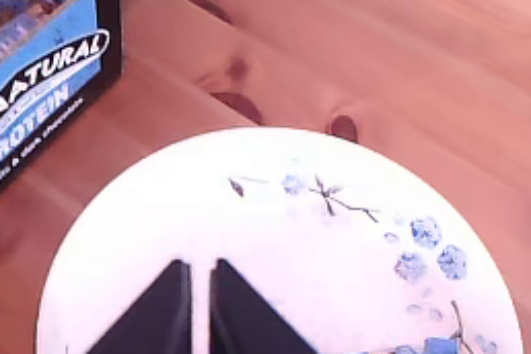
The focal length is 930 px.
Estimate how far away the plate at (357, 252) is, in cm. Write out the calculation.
Actual size ≈ 18.9 cm
Edge pixels: (66, 239), (518, 330)
Size in the image = √((518 − 66)² + (330 − 239)²) = 461 px
Depth = focal length × actual size ÷ size in the image = 930 × 18.9 ÷ 461 = 38.1 cm
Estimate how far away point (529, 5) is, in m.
0.535
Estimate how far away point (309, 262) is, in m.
0.422
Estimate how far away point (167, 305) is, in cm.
11.3
